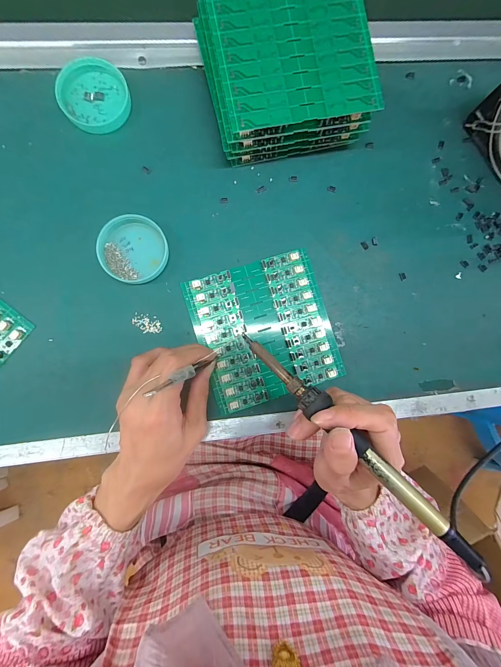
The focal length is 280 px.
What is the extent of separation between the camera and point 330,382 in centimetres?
29.3

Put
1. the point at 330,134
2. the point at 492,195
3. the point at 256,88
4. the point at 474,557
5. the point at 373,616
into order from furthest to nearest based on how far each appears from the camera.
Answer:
1. the point at 492,195
2. the point at 330,134
3. the point at 256,88
4. the point at 373,616
5. the point at 474,557

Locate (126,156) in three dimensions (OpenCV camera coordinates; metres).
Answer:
(-0.126, -0.181, 0.286)

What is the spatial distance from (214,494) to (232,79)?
0.445 m

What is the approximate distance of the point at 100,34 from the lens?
0.301m

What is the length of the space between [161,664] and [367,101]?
1.372 ft

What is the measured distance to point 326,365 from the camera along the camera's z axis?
292 mm

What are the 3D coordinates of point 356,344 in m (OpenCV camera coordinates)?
(0.112, 0.012, 0.297)

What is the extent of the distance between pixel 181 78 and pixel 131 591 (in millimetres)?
502

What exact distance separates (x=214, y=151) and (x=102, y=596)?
43.4 cm

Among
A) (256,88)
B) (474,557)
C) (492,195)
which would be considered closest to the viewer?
(474,557)

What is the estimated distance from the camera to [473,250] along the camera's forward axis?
30.8cm

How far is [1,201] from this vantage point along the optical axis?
0.898 feet

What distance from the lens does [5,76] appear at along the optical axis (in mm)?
280

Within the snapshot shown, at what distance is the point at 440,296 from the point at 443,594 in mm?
290

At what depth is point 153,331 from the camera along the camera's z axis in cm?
28.0

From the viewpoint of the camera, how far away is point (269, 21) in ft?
0.790

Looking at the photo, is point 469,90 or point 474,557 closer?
point 474,557

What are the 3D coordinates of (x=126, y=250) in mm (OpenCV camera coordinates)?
(-124, -83, 280)

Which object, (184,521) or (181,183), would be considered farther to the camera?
(184,521)

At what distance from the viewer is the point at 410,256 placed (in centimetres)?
30.3

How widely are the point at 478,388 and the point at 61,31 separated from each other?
22.91 inches
